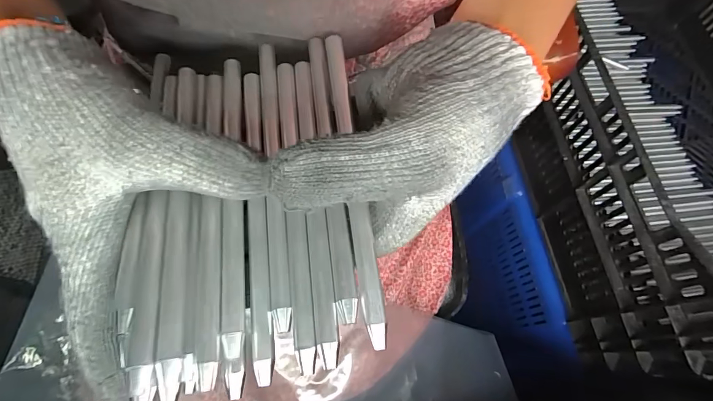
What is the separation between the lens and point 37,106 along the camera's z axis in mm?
146

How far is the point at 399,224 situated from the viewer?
0.165 meters

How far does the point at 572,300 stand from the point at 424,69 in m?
0.472

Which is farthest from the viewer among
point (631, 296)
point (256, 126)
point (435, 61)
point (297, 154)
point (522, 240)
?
point (522, 240)

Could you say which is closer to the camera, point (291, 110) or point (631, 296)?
point (291, 110)

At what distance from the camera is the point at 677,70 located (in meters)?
0.689

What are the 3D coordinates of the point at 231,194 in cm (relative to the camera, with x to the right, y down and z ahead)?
(-5.3, -0.3, 16.4)

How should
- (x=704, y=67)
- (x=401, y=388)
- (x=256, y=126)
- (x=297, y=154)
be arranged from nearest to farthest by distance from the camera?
(x=297, y=154), (x=256, y=126), (x=401, y=388), (x=704, y=67)

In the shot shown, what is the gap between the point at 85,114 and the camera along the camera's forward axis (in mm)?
145

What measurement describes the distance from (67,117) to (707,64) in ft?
2.942

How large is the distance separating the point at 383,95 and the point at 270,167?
0.214 ft

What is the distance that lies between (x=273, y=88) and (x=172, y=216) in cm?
8.4

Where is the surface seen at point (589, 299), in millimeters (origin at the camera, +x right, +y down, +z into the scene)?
(290, 123, 483)

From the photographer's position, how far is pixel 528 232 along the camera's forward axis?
0.588 m

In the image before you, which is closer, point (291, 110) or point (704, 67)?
point (291, 110)

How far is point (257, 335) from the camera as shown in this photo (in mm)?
154

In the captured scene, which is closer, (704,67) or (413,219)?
(413,219)

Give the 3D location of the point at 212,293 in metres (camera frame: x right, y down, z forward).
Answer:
(-0.057, 0.037, 0.153)

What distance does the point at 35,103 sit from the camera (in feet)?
0.479

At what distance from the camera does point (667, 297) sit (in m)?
0.359

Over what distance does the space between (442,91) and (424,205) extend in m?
0.046

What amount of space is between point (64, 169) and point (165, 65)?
0.298 feet

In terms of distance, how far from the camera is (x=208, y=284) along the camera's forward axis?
155 millimetres
